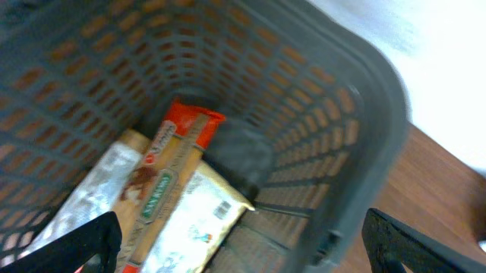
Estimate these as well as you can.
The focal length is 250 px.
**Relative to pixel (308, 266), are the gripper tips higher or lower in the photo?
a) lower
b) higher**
b) higher

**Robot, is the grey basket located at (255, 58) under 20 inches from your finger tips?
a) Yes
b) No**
a) Yes

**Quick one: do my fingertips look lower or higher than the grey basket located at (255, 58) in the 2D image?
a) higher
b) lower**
b) lower

